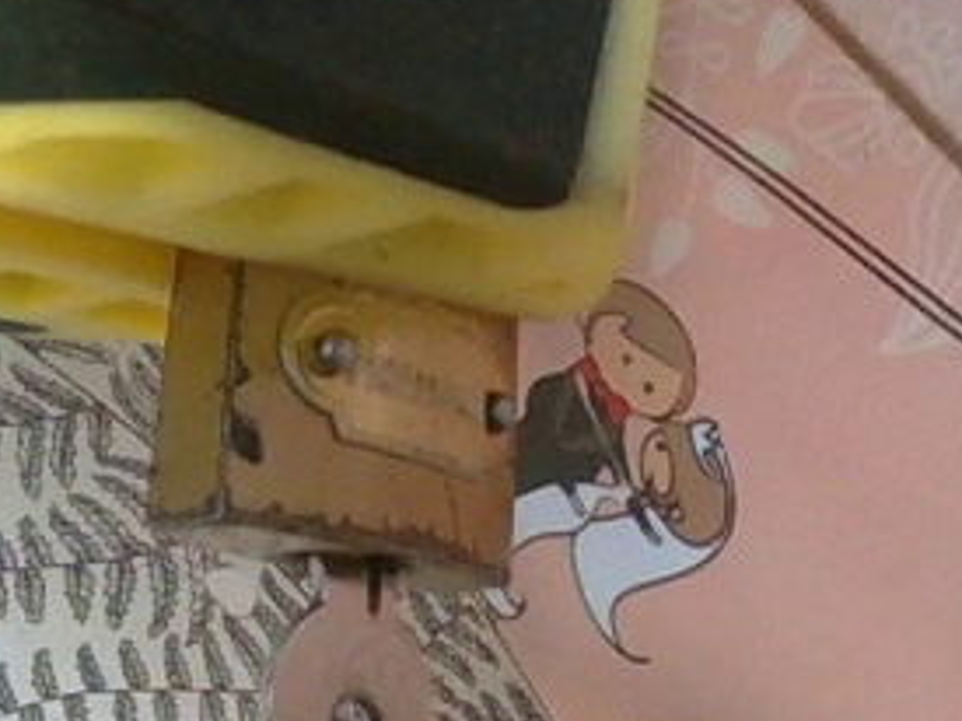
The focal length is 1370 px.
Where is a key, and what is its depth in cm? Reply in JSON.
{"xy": [337, 708], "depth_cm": 9.6}
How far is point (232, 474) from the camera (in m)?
0.08
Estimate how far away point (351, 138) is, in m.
0.06
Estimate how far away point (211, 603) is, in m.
0.18
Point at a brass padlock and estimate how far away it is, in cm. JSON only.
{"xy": [348, 442], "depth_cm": 8.8}
